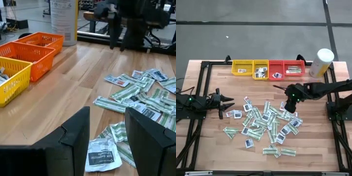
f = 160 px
The approach depth from the fingertips to the white packet seen at x=103, y=154 is about 9.5cm.
